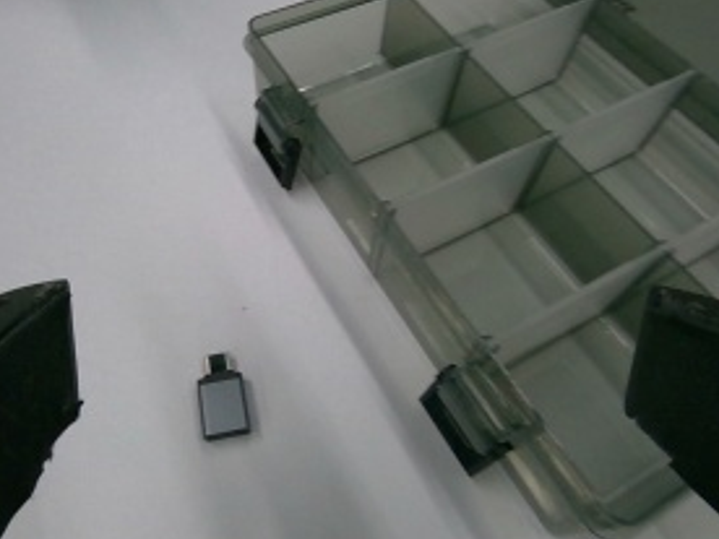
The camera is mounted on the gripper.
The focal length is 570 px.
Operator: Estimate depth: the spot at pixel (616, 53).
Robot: 0.236 metres
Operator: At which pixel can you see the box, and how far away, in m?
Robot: (550, 165), 0.195 metres
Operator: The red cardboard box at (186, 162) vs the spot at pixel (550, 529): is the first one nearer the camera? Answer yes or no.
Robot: can't see any red cardboard box
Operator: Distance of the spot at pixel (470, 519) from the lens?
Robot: 0.168 metres
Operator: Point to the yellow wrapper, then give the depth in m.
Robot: no yellow wrapper in view
